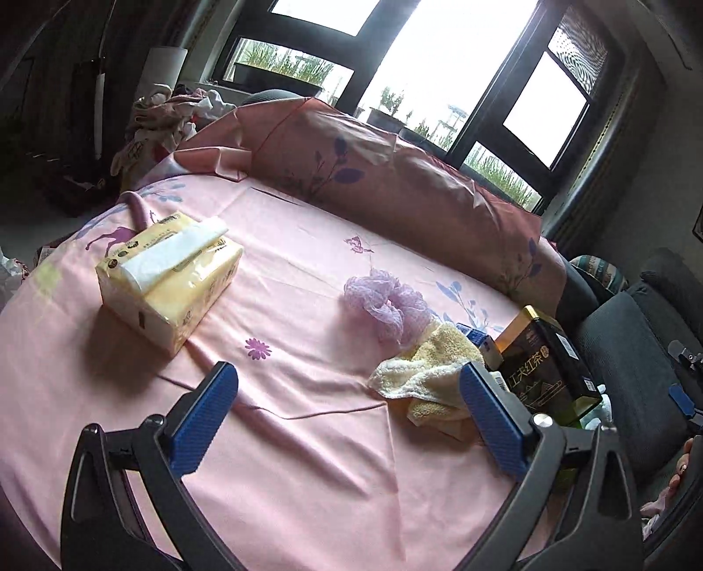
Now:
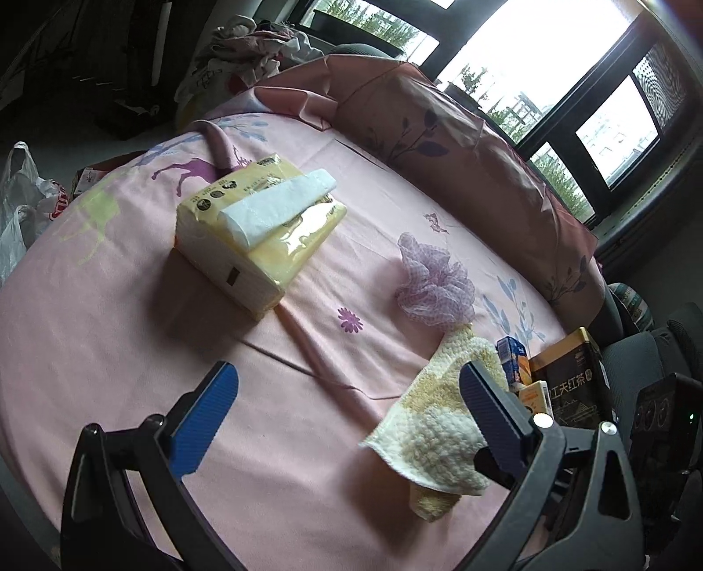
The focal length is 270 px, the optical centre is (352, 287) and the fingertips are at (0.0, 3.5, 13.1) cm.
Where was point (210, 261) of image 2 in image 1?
[125, 310]
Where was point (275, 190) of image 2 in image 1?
[167, 242]
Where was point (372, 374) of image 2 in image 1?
[284, 396]
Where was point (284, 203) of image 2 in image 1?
[172, 251]
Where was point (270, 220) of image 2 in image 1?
[158, 267]
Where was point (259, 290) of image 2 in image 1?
[159, 328]
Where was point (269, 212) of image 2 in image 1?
[159, 261]
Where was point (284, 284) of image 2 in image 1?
[176, 319]
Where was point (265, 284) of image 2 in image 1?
[161, 322]
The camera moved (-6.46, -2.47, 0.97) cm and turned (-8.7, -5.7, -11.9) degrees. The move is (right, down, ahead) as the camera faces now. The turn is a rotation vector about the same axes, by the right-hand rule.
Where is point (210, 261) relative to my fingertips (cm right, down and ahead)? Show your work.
In image 1: (125, 310)
Lens distortion: too large to triangulate
Depth ≈ 15.8 cm
Right of the camera ≈ -9.2 cm
Down from the camera ≈ -1.7 cm
Offset = (right, down, depth) - fingertips = (-9.2, -1.7, 15.8) - (0.0, 3.5, 13.1) = (-9.2, -5.2, 2.7) cm
Would the fingertips close on that exact spot? no
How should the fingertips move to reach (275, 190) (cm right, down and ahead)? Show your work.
In image 1: (167, 242)
Lens distortion: too large to triangulate
Depth ≈ 16.9 cm
Right of the camera ≈ -5.2 cm
Down from the camera ≈ -6.5 cm
Offset = (right, down, depth) - fingertips = (-5.2, -6.5, 16.9) - (0.0, 3.5, 13.1) = (-5.2, -10.0, 3.8) cm
Would the fingertips close on that exact spot? no
